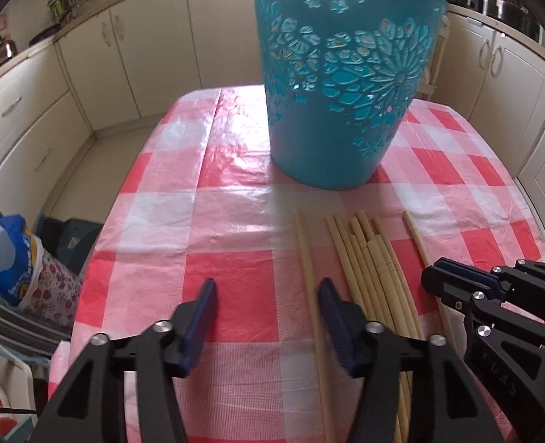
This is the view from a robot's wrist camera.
What is the depth value of the basket @ <341, 95>? Reply in plain English.
Answer: The range from the camera to the basket @ <341, 95> is 104 mm.
What is the distance between the camera and pixel <206, 262>? Reply in plain English.
Answer: The z-distance from the camera to pixel <206, 262> is 136 mm.
Distance of pixel <259, 353> from the lens? Reply in plain English.
Answer: Pixel <259, 353> lies at roughly 105 mm from the camera.
Please tell me whether pixel <326, 372> or pixel <419, 159> is farther from the camera. Reply in plain English.
Answer: Of pixel <326, 372> and pixel <419, 159>, the one with the larger depth is pixel <419, 159>.
Camera-to-pixel <302, 178> range? Reply in plain English.
Answer: Pixel <302, 178> has a depth from the camera of 172 mm.
Give me the depth of pixel <356, 251>. Reply in plain English.
Answer: Relative to the camera, pixel <356, 251> sits at a depth of 141 mm.
